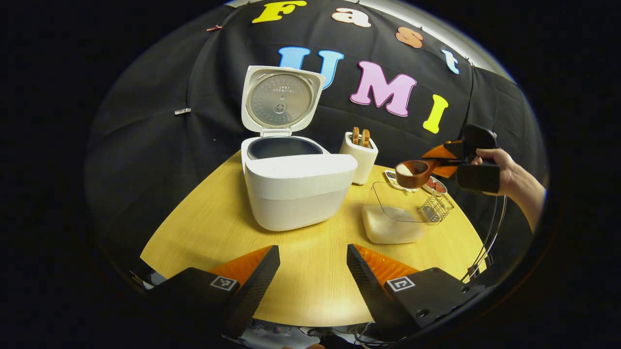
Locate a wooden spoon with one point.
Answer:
[412,174]

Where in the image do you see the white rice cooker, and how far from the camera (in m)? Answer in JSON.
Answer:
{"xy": [295, 187], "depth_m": 0.253}

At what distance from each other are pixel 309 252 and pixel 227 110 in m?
0.821

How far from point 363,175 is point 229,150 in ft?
2.379

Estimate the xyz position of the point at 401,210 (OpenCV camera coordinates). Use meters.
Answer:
(0.311, 0.126, 0.455)

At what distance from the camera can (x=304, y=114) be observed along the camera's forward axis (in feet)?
1.569

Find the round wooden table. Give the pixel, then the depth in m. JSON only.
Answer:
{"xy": [310, 285], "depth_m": 0.236}

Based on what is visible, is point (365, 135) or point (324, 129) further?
point (324, 129)

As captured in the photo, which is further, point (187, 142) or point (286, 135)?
point (187, 142)

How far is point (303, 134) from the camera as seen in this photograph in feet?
2.531

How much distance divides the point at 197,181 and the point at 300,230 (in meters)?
0.790

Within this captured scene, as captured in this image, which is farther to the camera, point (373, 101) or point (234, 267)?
point (373, 101)

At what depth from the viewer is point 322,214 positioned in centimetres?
34.6

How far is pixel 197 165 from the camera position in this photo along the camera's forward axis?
0.737 m

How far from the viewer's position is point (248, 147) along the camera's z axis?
14.85 inches

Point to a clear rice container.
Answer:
[393, 218]

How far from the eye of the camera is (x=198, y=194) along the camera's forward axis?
1.274 ft

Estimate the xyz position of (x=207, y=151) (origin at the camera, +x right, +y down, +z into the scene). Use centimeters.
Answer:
(-59.2, -17.1, 74.0)

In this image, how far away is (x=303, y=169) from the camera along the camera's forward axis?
256 mm

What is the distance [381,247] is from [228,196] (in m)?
0.462

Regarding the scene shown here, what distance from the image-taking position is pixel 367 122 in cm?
73.1

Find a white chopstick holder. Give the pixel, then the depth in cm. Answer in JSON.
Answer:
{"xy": [361, 154], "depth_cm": 50.3}
